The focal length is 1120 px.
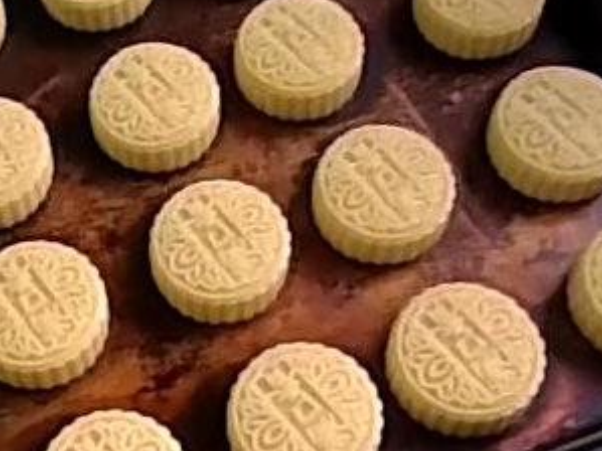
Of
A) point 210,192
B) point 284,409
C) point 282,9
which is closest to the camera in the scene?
point 284,409

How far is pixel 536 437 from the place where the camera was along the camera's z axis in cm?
52.7

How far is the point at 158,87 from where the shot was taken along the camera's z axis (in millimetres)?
572

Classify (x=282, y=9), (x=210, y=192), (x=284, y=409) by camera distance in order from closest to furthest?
(x=284, y=409) < (x=210, y=192) < (x=282, y=9)

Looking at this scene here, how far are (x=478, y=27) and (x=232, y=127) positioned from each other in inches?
5.51

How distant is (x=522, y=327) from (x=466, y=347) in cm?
2.9

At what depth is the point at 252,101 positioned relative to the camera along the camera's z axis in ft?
1.967

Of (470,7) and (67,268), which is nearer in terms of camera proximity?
(67,268)

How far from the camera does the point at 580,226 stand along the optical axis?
0.580 metres

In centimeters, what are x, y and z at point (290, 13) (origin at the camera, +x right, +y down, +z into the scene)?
(-0.6, -11.3, 60.2)

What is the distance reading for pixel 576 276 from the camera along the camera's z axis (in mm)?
546

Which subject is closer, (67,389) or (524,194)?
(67,389)

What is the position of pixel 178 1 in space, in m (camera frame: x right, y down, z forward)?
(-0.070, -0.128, 0.636)

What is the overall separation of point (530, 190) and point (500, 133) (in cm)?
3.2

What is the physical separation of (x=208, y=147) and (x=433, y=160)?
0.116 meters

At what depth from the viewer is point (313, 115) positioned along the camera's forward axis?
59.5 centimetres

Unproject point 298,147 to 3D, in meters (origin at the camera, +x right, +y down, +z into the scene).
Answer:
(-0.002, -0.041, 0.594)

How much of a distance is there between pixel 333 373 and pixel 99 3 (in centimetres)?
24.8

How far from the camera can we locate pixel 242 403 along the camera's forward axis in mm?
497

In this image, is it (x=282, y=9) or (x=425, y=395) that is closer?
(x=425, y=395)

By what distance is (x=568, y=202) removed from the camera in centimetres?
58.3

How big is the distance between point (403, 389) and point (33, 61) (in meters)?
0.278

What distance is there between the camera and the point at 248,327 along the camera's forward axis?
54.5 cm
